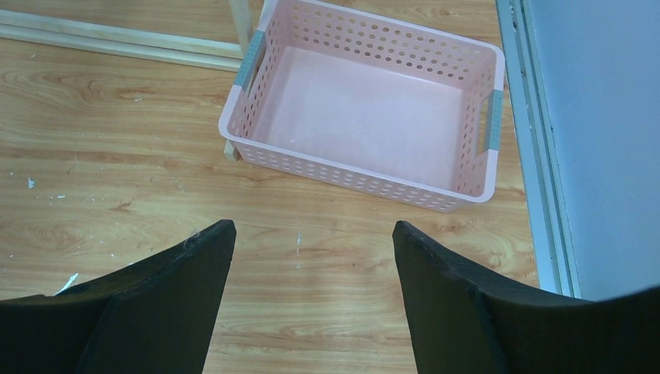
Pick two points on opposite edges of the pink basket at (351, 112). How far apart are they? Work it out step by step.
Physical size ≈ 29.5 cm
Opposite edges: (239, 71), (498, 136)
Size in the image = √((498 − 239)² + (136 − 71)²) = 267 px
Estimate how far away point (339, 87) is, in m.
0.47
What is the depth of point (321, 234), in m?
0.40
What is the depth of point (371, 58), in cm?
46.8
